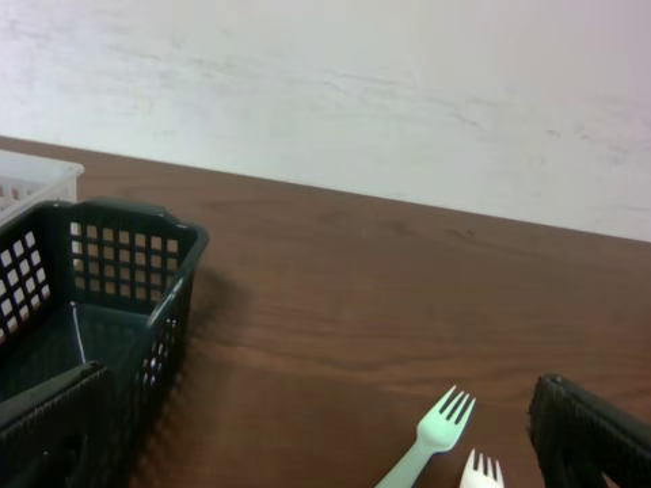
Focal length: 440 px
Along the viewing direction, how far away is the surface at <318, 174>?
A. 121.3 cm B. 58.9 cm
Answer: B.
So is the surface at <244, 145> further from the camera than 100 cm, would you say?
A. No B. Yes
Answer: A.
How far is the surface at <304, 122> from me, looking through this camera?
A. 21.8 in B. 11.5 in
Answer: A.
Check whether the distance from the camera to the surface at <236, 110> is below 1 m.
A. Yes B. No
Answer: A.
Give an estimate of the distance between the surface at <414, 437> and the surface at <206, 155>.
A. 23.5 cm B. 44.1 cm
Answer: B.
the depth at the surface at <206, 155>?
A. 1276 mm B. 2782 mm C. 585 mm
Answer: C.
